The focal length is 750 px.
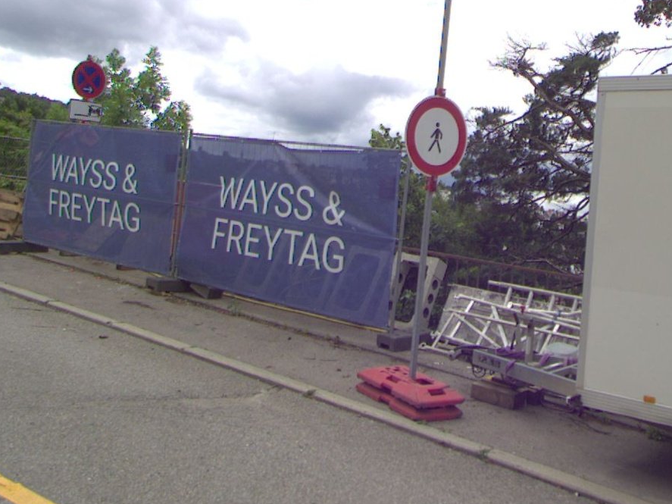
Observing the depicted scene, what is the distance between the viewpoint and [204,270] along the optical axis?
9.47 metres

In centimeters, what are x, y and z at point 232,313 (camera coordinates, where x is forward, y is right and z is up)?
(889, -116, -67)

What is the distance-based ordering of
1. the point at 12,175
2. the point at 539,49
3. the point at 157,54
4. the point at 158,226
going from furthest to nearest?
the point at 12,175, the point at 157,54, the point at 539,49, the point at 158,226

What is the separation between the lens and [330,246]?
8.15 meters

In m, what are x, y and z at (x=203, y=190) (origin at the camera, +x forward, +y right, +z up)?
(9.53, -1.62, 0.74)

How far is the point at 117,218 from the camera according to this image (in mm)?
10535

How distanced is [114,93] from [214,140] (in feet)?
22.2

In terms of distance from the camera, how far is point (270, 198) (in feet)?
28.7

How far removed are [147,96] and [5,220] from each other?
4353mm

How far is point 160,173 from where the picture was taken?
10.1 metres

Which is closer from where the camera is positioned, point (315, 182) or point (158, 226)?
point (315, 182)

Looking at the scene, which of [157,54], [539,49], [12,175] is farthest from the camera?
[12,175]

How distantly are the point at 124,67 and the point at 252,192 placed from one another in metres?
9.30

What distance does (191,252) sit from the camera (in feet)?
31.5

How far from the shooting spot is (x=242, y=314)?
884 centimetres

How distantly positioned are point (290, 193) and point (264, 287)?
1082mm

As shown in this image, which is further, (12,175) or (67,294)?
(12,175)

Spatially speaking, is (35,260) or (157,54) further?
(157,54)

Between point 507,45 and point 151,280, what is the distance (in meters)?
6.08

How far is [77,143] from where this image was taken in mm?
11165

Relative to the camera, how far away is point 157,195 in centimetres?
1008

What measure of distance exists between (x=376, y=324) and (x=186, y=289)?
3173 mm

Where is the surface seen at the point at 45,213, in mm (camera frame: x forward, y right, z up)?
(11666, -4224, 567)
